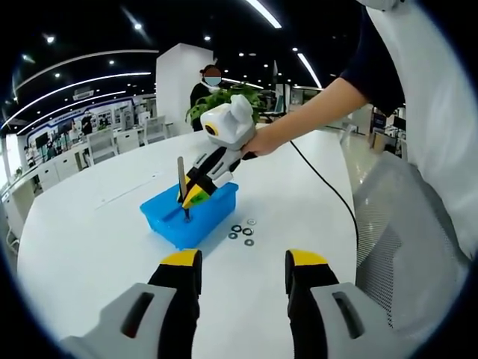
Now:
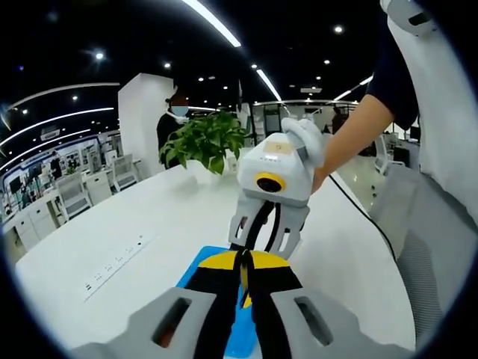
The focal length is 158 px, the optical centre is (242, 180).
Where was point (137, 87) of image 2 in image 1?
[176, 56]
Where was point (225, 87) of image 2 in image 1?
[265, 65]
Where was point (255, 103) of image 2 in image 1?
[294, 86]
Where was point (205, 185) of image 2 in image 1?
hidden
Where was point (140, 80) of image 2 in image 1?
[180, 49]
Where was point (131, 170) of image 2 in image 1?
[162, 131]
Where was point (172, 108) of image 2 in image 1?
[205, 78]
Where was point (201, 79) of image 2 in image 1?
[241, 55]
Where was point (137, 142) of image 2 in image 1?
[171, 106]
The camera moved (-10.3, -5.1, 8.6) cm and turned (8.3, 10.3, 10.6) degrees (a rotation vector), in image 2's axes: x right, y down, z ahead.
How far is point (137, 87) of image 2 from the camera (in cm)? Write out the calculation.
Same point in image 1: (176, 56)
Lens distortion: too large to triangulate
Depth ≈ 222.0 cm
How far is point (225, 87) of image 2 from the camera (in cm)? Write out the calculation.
Same point in image 1: (265, 65)
Lens distortion: too large to triangulate
Depth ≈ 440.3 cm
